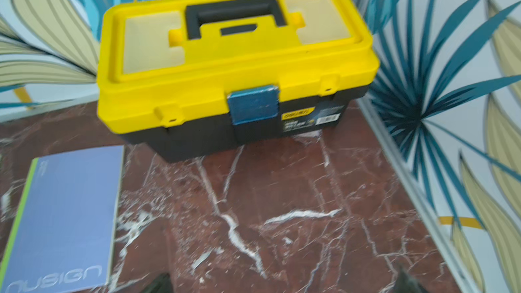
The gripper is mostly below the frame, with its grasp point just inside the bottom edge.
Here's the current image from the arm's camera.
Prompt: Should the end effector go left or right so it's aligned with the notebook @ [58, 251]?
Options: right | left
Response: left

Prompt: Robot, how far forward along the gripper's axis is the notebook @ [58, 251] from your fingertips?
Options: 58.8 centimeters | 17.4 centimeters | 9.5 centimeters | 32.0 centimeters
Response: 17.4 centimeters

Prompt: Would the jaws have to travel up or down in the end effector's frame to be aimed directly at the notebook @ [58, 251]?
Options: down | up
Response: down

